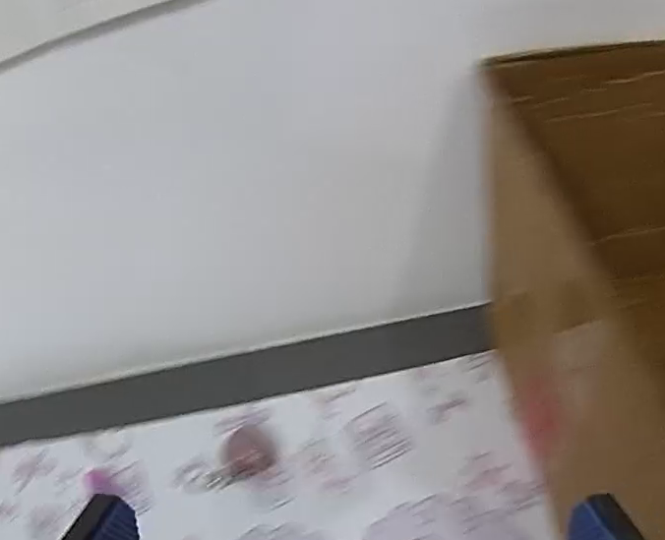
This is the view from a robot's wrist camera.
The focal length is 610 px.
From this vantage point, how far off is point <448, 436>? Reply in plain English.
The camera is 38.8 centimeters from point <448, 436>.
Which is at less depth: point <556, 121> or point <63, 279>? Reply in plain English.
Point <556, 121> is closer to the camera.
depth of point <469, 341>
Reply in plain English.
I'd say 43.3 centimeters.
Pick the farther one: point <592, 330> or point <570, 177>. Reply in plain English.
Farther: point <570, 177>
